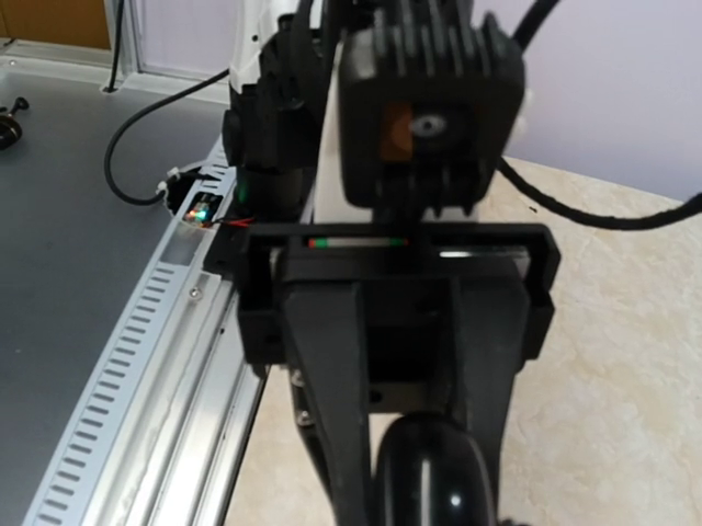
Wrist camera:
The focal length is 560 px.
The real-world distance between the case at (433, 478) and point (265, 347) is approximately 0.09 meters.
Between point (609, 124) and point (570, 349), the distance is 0.33 meters.
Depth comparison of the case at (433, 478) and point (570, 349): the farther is point (570, 349).
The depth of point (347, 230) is 0.17 meters.
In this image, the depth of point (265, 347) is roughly 0.18 meters.
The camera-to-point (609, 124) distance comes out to 0.66 meters.
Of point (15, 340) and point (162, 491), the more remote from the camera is point (15, 340).
